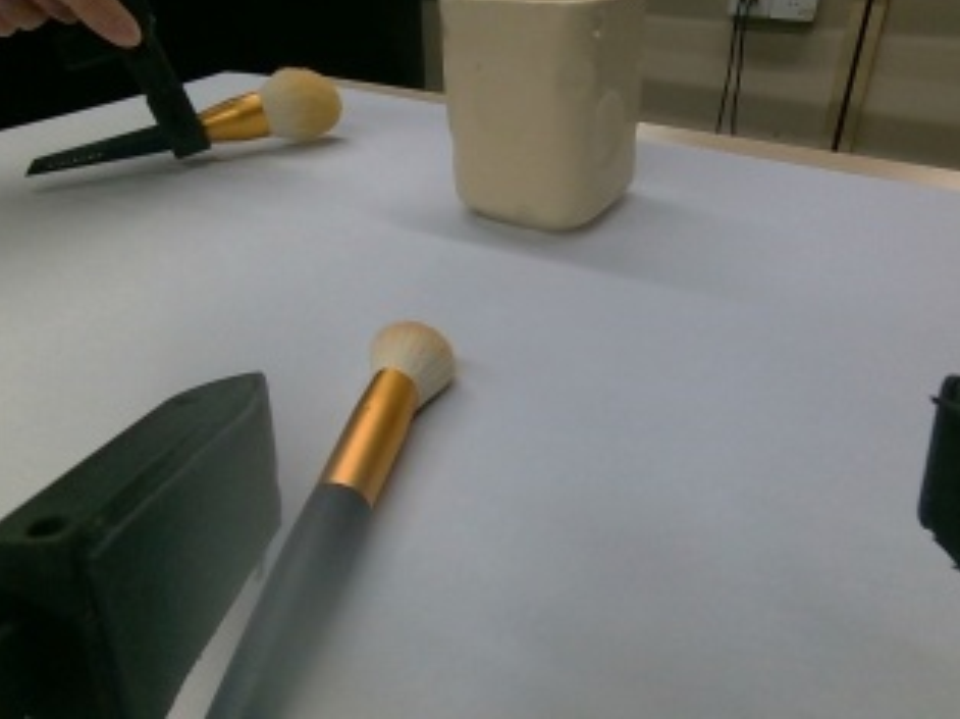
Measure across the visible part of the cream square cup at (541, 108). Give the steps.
True size ≈ 9.6 cm
Opposite edges: (447, 108), (637, 108)
Size in the image = 637 − 447 = 190 px
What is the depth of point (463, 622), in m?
0.163
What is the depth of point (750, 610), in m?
0.164
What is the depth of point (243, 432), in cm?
7.7
